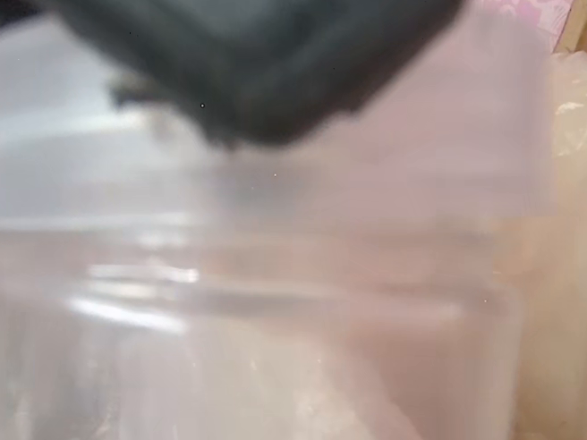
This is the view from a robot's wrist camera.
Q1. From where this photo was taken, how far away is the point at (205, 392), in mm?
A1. 56 mm

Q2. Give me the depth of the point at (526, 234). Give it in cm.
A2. 30.0 cm

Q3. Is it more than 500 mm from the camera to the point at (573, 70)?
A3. no

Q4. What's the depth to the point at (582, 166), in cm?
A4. 27.6 cm

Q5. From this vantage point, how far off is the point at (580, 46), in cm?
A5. 38.9 cm

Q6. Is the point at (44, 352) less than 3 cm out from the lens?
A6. no

